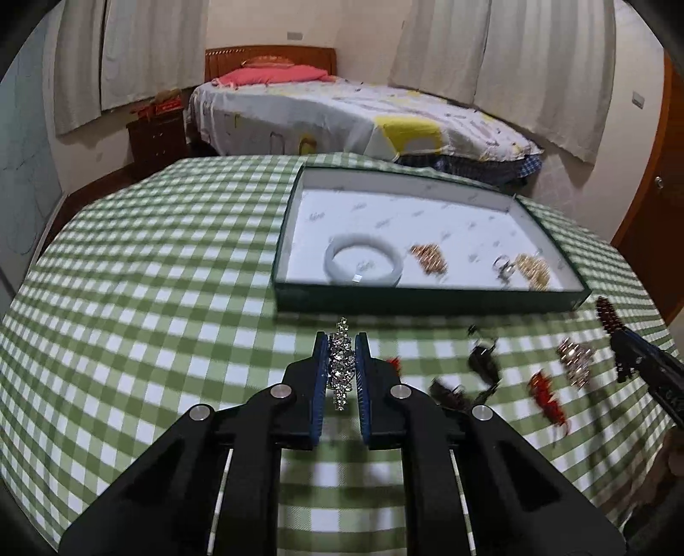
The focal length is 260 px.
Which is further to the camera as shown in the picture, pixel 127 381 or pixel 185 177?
pixel 185 177

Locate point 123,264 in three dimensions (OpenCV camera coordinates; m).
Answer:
(-0.234, -0.013, 0.209)

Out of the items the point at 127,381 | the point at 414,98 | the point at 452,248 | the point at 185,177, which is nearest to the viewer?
the point at 127,381

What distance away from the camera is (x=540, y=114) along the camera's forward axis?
3.256 feet

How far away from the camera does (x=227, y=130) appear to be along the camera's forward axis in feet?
3.536

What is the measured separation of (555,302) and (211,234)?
36.4cm

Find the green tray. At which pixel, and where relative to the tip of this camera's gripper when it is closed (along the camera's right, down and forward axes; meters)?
(428, 296), offset (0.061, -0.020, 0.051)

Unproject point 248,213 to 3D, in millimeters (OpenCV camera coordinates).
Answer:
(-109, -73, 286)

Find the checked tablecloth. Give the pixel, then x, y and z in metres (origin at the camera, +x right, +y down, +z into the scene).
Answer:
[141,300], at (-0.177, 0.021, 0.182)

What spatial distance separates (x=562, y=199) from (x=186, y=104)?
2.898m

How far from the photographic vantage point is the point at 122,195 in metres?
0.318

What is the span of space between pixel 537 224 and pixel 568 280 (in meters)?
0.098

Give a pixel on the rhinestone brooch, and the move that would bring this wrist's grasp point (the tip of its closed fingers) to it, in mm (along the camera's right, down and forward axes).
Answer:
[341,362], offset (0, 6, -11)

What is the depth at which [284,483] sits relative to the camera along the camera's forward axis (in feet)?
0.353

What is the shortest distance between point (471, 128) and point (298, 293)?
3.410 ft

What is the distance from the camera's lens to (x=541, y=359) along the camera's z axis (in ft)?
0.574

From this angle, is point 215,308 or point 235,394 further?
point 215,308

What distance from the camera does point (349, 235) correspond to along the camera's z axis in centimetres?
25.3

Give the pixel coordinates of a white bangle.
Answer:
(364, 266)

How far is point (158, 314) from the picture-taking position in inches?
6.90

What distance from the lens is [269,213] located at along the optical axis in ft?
0.947
